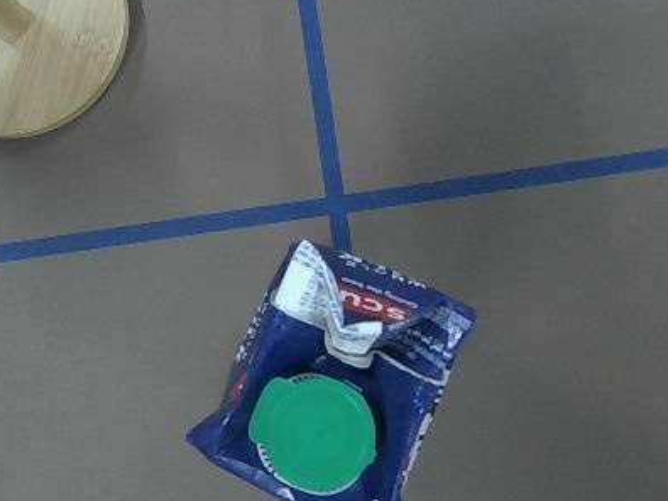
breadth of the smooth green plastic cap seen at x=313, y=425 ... 1.4 in
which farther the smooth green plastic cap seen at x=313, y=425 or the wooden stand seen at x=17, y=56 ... The wooden stand
